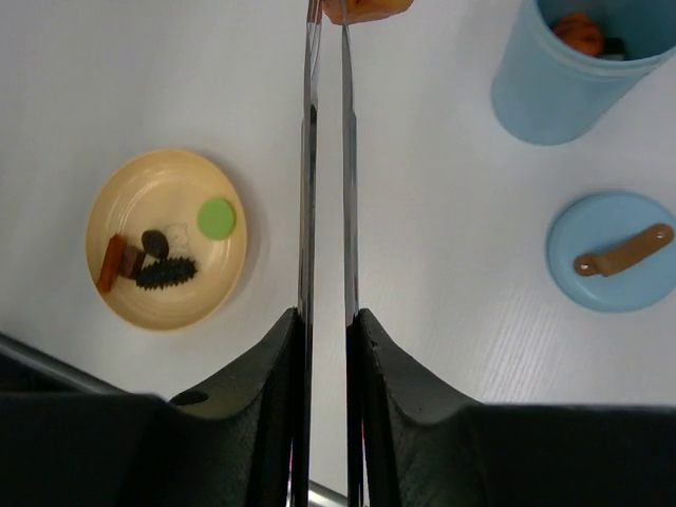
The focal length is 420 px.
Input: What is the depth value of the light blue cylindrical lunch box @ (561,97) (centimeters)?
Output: 29.8 cm
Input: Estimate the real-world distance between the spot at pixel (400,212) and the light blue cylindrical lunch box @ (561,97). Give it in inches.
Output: 6.7 in
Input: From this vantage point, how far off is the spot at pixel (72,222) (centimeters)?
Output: 49.8 cm
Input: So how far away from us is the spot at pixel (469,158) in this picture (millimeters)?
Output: 407 mm
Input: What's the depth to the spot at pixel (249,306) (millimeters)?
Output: 446 mm
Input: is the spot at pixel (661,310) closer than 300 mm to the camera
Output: no
